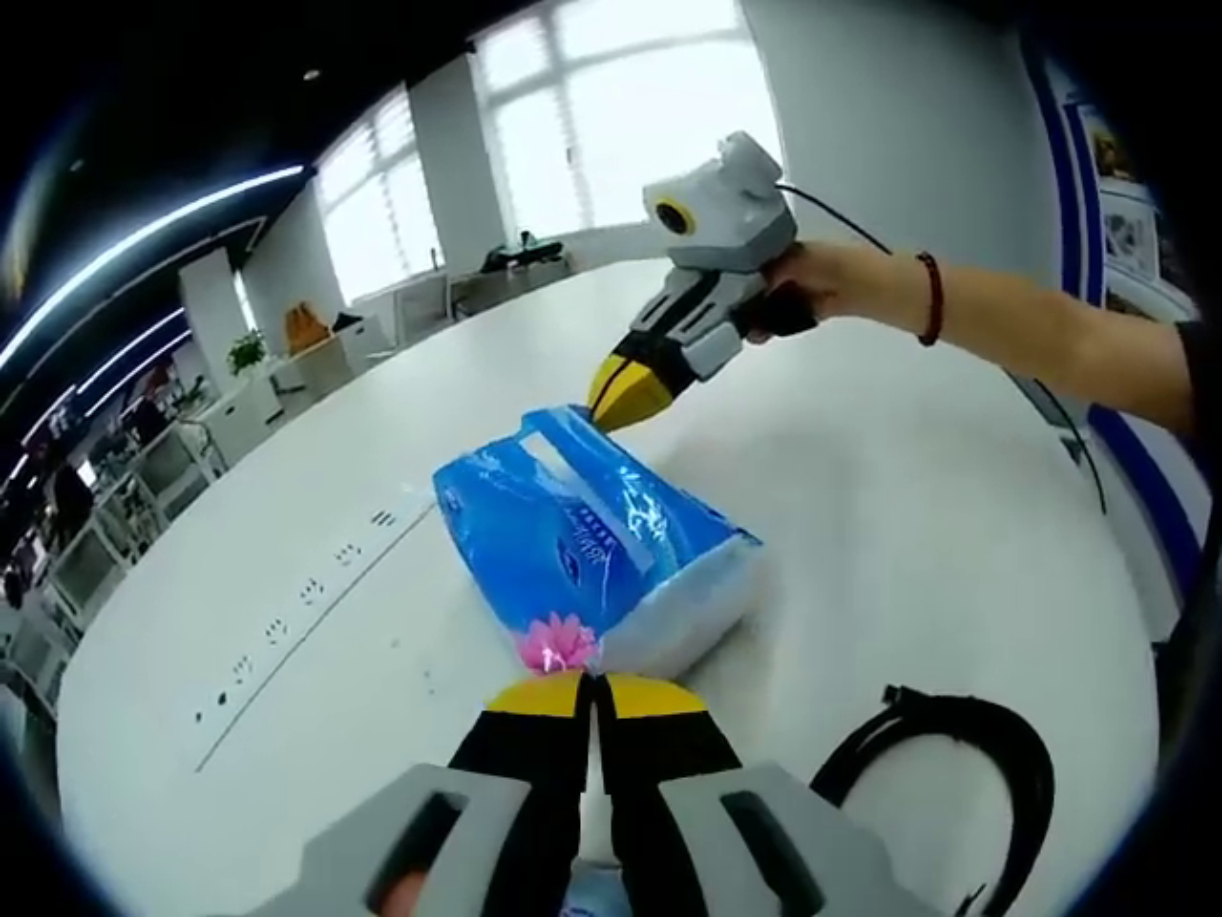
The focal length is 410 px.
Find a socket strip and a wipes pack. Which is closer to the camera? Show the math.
Socket strip: at (337, 572), depth ~ 23.9 cm
Wipes pack: at (608, 572), depth ~ 13.0 cm
Comparison: 13.0 < 23.9
Closer to the camera: wipes pack
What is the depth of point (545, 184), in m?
2.17
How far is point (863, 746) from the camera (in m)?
0.10
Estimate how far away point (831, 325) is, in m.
0.52
